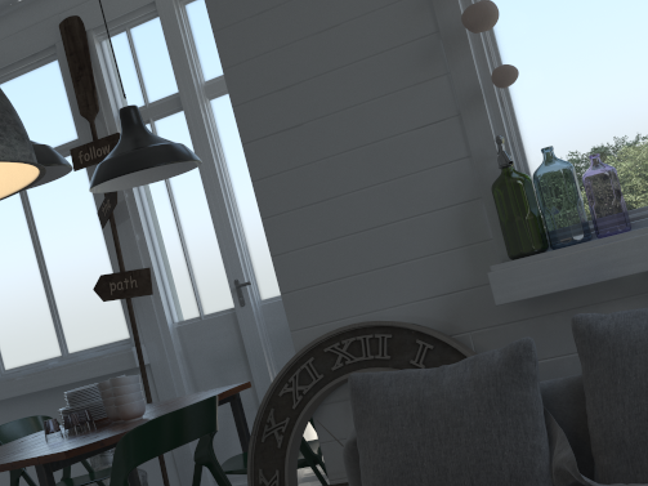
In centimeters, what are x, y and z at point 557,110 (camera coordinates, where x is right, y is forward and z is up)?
(78, 396, 44)

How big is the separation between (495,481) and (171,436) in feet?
4.45

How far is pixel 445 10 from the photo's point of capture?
4019mm

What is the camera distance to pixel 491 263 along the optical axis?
4024 millimetres

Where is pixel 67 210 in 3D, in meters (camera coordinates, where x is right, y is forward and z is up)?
(-1.76, 7.77, 0.22)

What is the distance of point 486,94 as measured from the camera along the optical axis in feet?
13.2

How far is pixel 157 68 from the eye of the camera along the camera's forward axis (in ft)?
24.2

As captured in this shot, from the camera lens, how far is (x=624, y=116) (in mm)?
3873

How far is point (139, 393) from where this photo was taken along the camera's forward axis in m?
5.15

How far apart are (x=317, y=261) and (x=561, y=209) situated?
22.3 ft

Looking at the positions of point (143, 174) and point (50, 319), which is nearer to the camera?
point (143, 174)

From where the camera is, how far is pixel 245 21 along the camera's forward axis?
4.36 metres

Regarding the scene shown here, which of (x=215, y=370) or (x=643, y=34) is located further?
(x=215, y=370)

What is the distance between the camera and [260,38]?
434 cm

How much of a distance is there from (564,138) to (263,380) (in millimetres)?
3600

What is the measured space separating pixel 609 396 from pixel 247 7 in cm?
200

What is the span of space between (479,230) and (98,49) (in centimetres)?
421

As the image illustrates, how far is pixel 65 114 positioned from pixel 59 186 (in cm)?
49

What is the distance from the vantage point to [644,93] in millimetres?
3838

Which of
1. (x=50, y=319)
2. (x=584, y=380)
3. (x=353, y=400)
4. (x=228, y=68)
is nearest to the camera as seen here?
(x=584, y=380)

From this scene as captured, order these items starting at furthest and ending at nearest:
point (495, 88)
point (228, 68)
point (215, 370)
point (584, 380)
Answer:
1. point (215, 370)
2. point (228, 68)
3. point (495, 88)
4. point (584, 380)

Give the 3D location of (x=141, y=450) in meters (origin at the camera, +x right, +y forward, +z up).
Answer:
(-0.66, 4.08, -0.75)
